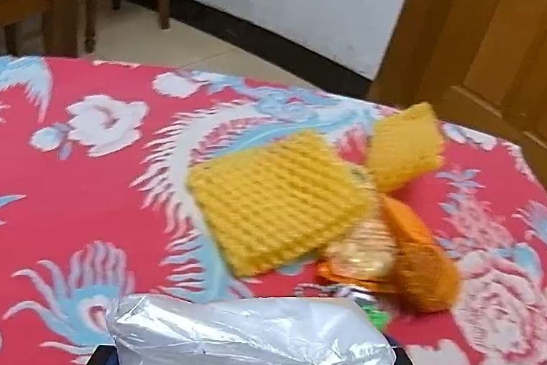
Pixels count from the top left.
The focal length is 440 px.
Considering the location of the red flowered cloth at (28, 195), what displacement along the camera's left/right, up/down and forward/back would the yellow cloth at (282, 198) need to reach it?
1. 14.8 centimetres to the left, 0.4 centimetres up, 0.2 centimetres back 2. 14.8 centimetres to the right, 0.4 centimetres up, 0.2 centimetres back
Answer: 1
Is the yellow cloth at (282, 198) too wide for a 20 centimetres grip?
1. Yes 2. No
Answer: 2
